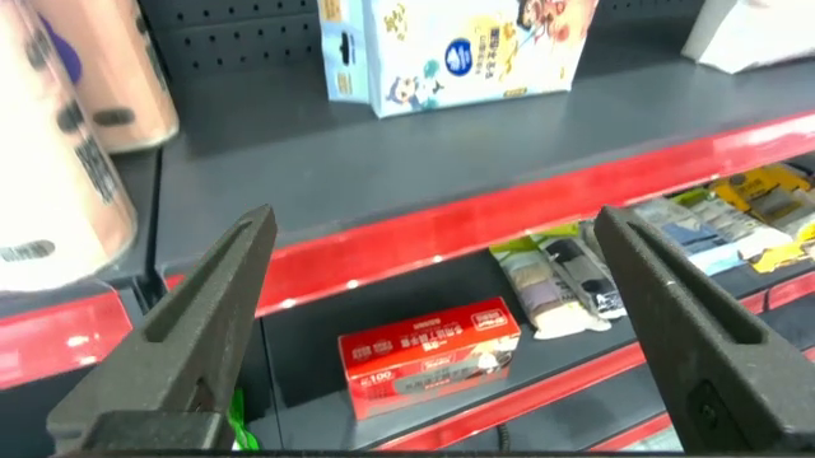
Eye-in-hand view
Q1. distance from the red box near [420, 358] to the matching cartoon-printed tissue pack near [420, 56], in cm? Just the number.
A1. 35.8

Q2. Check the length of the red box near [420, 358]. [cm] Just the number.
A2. 23.3

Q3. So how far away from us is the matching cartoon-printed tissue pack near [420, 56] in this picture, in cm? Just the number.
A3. 35.5

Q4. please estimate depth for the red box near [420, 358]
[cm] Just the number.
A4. 53.6

